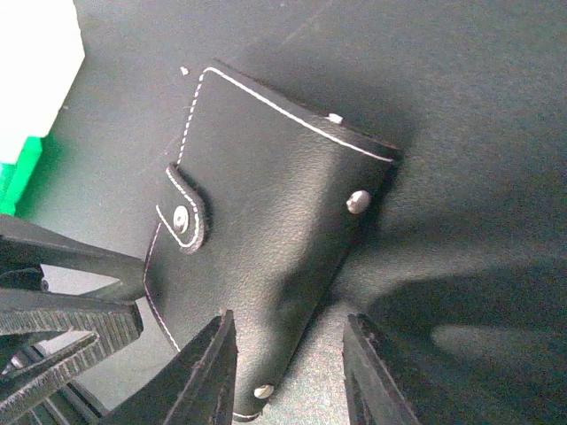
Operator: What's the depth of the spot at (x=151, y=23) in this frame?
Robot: Close to 0.186 meters.
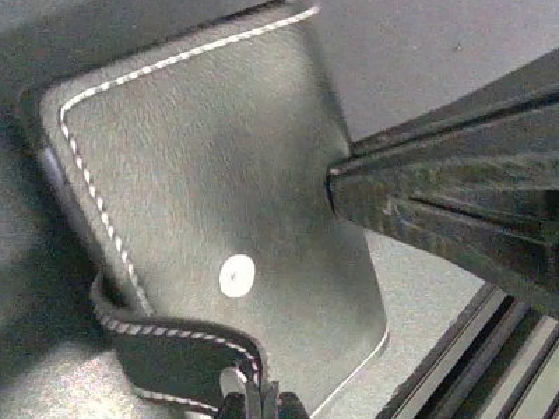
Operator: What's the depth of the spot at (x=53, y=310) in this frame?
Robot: Close to 0.121 meters.
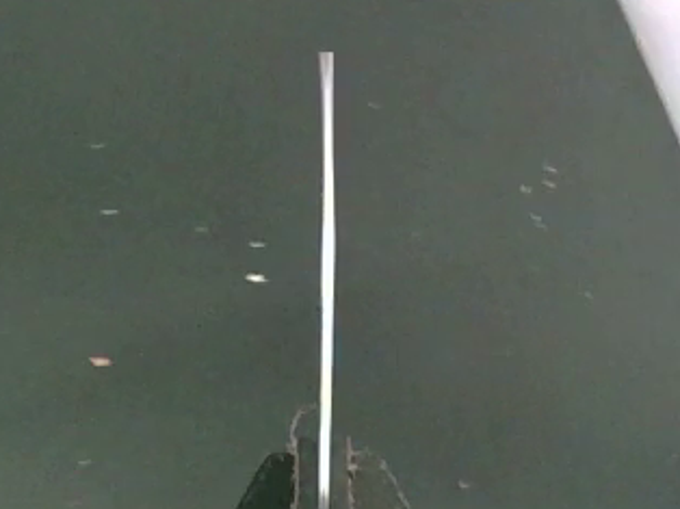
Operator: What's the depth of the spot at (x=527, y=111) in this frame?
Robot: Close to 0.622 meters.
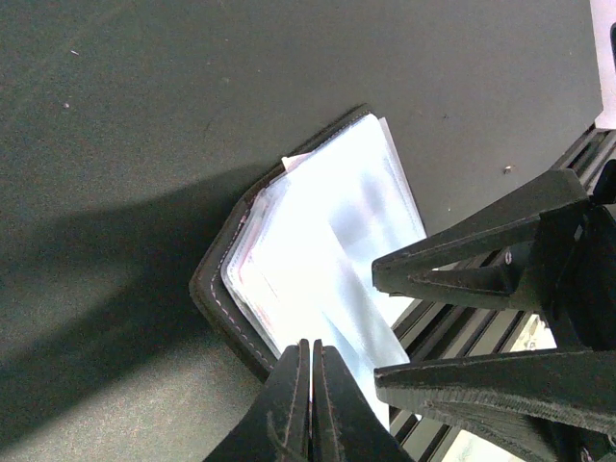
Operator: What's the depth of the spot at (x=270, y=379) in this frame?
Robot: Close to 0.072 meters.
